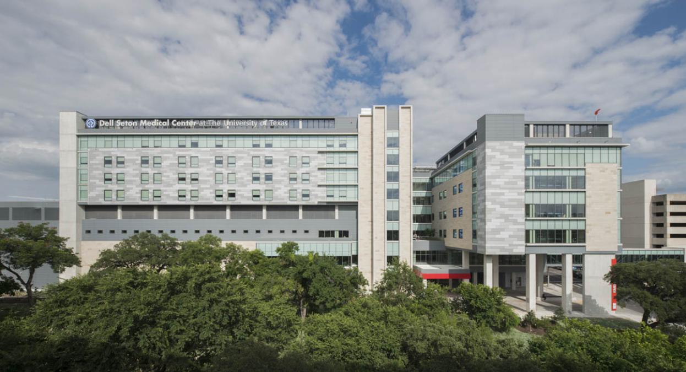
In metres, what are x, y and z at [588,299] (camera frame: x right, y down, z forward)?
(41.22, 19.02, 47.09)

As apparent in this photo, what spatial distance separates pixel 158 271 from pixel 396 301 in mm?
30778

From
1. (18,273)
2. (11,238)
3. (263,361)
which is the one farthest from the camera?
(18,273)

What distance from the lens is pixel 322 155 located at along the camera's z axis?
61000 mm

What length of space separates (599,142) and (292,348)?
57926mm

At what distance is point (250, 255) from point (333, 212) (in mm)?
23179

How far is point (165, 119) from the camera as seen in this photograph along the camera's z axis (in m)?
61.4

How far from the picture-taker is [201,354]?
23719 millimetres

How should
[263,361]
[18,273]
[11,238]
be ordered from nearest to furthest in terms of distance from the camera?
[263,361], [11,238], [18,273]

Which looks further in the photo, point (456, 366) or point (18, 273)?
point (18, 273)

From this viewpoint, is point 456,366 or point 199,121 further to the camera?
point 199,121

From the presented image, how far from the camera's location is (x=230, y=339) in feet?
73.8

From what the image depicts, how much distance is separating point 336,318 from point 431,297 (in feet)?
50.2

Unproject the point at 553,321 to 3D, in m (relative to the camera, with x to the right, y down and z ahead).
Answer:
(31.12, 20.01, 41.50)

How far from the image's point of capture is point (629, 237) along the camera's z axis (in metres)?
78.3

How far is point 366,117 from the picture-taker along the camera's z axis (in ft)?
197

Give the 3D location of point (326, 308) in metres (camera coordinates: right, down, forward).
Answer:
(-2.16, 16.24, 37.31)

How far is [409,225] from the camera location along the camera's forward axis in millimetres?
57344

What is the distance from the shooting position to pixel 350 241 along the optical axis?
60688 mm

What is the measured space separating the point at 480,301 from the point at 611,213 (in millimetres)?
31158

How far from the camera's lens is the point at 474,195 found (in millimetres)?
52406

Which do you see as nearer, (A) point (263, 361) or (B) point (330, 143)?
(A) point (263, 361)

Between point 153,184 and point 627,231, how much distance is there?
122428 millimetres
